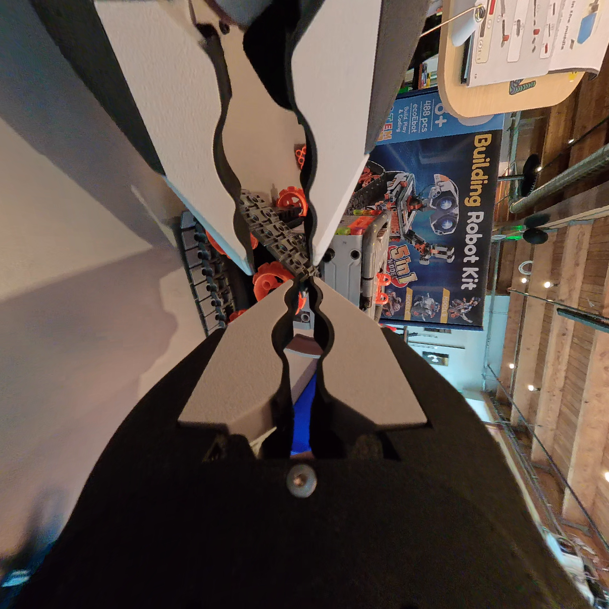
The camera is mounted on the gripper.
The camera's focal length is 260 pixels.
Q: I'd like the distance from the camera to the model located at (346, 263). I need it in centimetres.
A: 16.3 cm
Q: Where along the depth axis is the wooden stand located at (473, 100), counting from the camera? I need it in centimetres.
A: 28.7 cm
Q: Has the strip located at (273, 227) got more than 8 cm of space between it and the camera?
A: Yes
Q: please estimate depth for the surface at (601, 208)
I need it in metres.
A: 3.016 m
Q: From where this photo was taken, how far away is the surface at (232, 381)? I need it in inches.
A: 2.9 in
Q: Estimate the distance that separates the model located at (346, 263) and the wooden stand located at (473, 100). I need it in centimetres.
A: 28.7 cm
